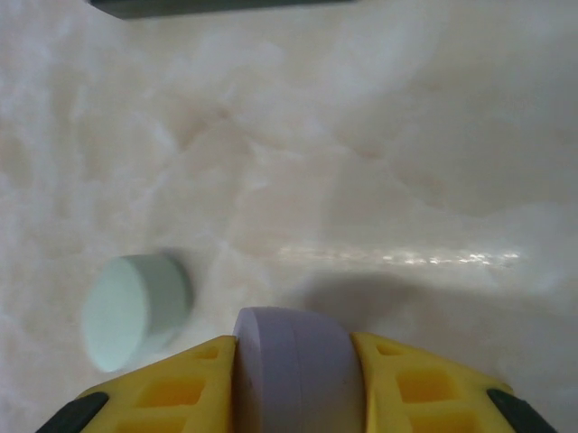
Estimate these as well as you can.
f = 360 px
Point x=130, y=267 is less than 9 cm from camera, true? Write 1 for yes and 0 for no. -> 0
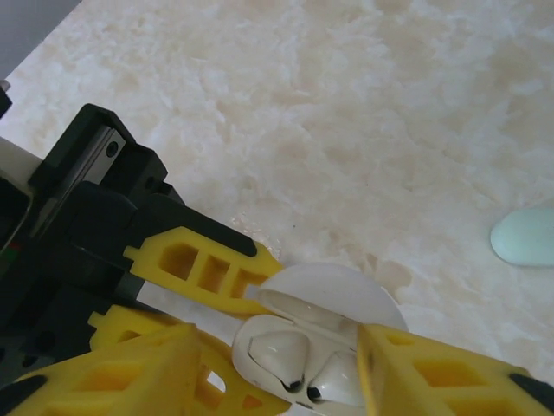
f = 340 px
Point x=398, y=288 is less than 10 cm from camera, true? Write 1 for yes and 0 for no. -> 0
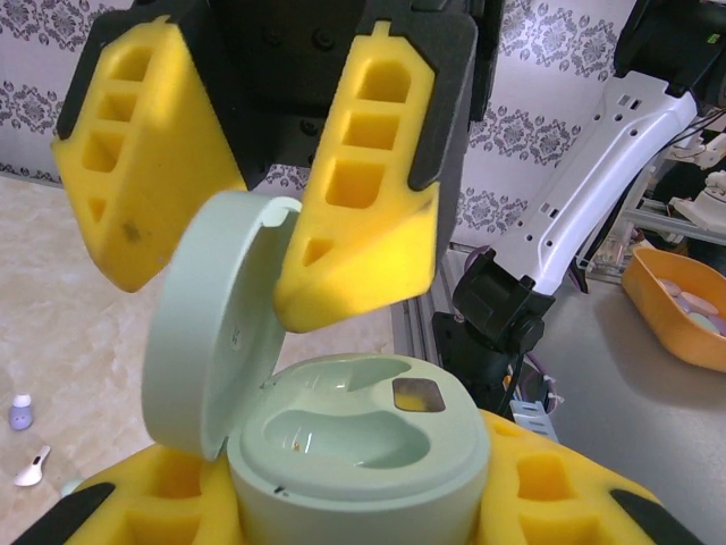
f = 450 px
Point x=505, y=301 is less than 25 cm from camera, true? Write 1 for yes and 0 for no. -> 0
